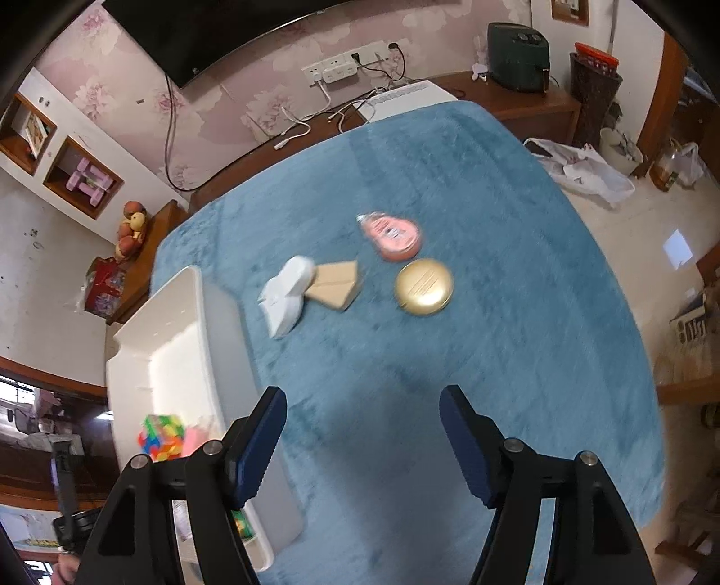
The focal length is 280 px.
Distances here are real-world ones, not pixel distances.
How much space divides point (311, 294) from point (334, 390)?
0.10m

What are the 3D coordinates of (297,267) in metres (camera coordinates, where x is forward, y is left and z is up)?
(0.263, 0.065, 0.050)

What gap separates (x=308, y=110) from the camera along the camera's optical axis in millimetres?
889

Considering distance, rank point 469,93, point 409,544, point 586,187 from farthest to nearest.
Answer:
point 586,187 → point 469,93 → point 409,544

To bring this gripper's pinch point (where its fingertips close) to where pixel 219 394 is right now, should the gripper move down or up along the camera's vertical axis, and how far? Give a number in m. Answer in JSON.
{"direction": "down", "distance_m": 0.030}

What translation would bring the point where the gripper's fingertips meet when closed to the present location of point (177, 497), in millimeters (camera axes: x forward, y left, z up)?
(-72, 59, -18)

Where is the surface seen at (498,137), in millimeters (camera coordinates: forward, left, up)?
(296, -189, 254)

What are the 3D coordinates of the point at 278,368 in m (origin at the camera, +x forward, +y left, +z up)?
(0.291, 0.094, -0.055)

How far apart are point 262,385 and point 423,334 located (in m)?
0.18

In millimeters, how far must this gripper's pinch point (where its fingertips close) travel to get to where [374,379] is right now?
132

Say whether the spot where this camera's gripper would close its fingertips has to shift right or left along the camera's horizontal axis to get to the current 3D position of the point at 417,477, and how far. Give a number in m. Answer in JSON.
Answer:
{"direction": "right", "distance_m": 0.047}

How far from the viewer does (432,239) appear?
28.3cm

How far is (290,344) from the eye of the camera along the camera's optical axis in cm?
29.6

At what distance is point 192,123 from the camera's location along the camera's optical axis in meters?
0.74

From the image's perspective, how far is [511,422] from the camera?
0.21 m

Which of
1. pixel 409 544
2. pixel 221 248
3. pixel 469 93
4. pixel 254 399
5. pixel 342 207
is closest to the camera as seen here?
pixel 409 544

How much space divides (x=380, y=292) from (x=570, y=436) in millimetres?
239

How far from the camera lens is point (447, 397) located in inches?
4.06

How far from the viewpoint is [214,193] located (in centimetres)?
98.4

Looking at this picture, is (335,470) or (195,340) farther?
(195,340)

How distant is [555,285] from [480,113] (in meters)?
0.30

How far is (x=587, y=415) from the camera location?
7.32 inches

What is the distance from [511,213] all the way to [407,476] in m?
0.29

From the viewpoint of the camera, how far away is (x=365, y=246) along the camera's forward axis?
304 mm

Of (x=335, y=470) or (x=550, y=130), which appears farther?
(x=550, y=130)

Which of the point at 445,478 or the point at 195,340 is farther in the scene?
the point at 195,340

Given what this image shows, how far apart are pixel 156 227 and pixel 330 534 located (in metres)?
1.22
